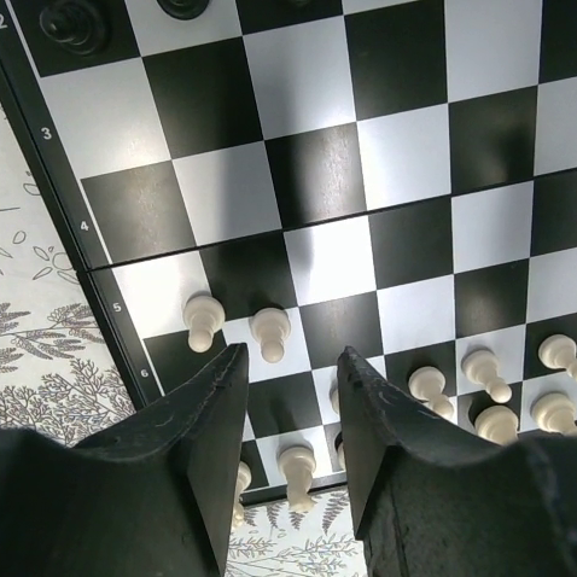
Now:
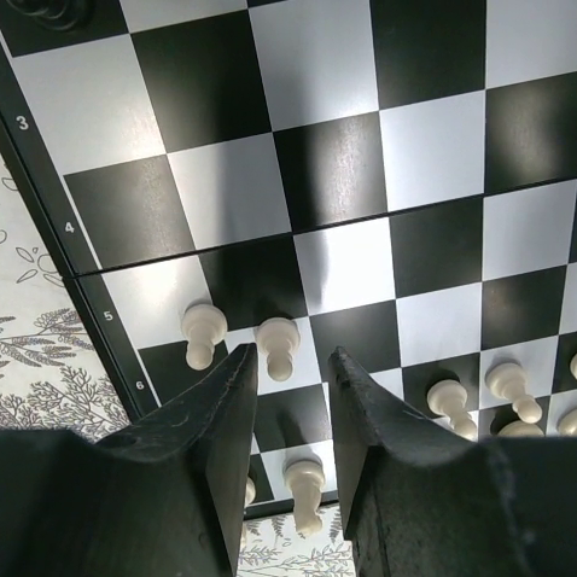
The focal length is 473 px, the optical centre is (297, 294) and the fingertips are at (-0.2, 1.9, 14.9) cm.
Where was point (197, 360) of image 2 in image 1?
[199, 341]
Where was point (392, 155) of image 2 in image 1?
[369, 160]
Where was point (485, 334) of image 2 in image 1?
[459, 323]
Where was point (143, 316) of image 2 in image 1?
[148, 308]
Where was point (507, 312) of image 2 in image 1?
[478, 302]
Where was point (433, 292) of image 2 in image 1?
[411, 284]
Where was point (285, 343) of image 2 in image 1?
[277, 330]
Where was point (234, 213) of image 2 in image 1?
[231, 212]
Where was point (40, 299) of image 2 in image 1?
[53, 295]
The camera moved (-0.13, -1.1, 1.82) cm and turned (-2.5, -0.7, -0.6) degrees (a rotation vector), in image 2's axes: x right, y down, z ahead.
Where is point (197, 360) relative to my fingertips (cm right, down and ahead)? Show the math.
Match in image 1: (199, 341)
Lens distortion: small
With the camera's turn undone = (199, 341) rotated by (2.5, 0.7, 0.6) degrees = (205, 319)
Parallax in y = 319 - 360 = -41 px
Pixels from centre = 319 - 294 = 25 px
Depth = (focal length * move down - pixels from centre * move ahead) / parallax = (473 * (-1.1) - 25 * 1.82) / (-41) = (-520.3 - 45.5) / (-41) = -565.8 / (-41) = 13.8 cm
Right of the camera = (x - centre x) * depth / focal length = (197 - 297) * 13.8 / 473 = -2.9 cm
Down from the camera = (y - centre y) * depth / focal length = (360 - 294) * 13.8 / 473 = 1.9 cm
Offset = (right, down, depth) - fingertips = (-2.9, 1.9, 13.8) - (-0.2, 1.9, 14.9) = (-2.7, 0.0, -1.1) cm
Between the fingers? maybe
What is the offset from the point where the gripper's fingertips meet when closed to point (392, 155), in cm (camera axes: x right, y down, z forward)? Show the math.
Match in image 1: (369, 160)
Lens distortion: small
With the camera's turn undone = (369, 160) rotated by (2.5, 0.7, 0.6) degrees = (377, 138)
Parallax in y = 138 - 155 = -17 px
Pixels from centre = 138 - 294 = -156 px
Depth = (focal length * move down - pixels from centre * move ahead) / parallax = (473 * (-1.1) - (-156) * 1.82) / (-17) = (-520.3 - (-283.92)) / (-17) = -236.38 / (-17) = 13.9 cm
Right of the camera = (x - centre x) * depth / focal length = (392 - 297) * 13.9 / 473 = 2.8 cm
Down from the camera = (y - centre y) * depth / focal length = (155 - 294) * 13.9 / 473 = -4.1 cm
Offset = (right, down, depth) - fingertips = (2.8, -4.1, 13.9) - (-0.2, 1.9, 14.9) = (3.0, -6.0, -1.0) cm
Between the fingers? no
